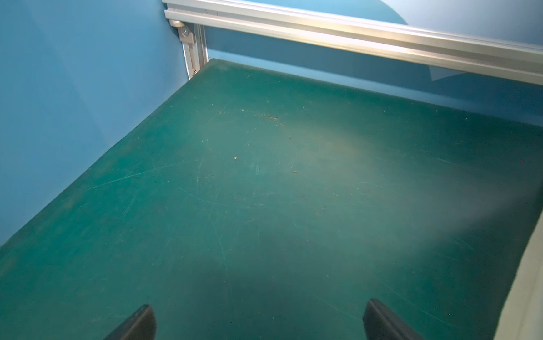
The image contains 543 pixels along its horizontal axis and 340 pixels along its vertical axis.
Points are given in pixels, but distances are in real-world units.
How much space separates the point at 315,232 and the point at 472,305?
12.1 centimetres

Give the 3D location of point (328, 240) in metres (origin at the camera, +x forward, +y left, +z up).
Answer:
(0.181, -0.048, -0.056)

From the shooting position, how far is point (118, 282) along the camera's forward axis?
0.144 meters

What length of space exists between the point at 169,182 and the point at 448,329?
0.248 metres

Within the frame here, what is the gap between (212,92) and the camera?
1.015 ft

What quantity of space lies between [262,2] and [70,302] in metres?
0.416

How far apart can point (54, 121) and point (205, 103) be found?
16.3 cm

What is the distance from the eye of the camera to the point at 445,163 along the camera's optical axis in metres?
0.255

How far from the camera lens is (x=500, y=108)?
329 mm

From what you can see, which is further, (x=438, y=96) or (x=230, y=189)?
(x=438, y=96)

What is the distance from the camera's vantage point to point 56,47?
19.6 cm

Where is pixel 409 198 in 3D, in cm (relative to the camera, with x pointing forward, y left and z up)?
(21.9, -13.8, -2.7)

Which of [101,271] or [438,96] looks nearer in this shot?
[101,271]

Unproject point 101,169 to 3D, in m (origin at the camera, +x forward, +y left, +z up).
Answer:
(0.205, 0.176, 0.000)

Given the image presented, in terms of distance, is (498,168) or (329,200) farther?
(498,168)

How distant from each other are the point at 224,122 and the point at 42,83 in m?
0.179

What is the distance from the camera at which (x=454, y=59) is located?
0.285 metres

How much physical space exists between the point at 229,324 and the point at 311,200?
0.388 feet

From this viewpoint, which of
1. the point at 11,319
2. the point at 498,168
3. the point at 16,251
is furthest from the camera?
the point at 498,168

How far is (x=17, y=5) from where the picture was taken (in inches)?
6.52

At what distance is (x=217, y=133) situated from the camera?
0.254 m

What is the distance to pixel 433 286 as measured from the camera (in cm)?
16.7

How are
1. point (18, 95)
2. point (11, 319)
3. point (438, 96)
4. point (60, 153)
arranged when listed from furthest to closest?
point (438, 96) → point (60, 153) → point (18, 95) → point (11, 319)
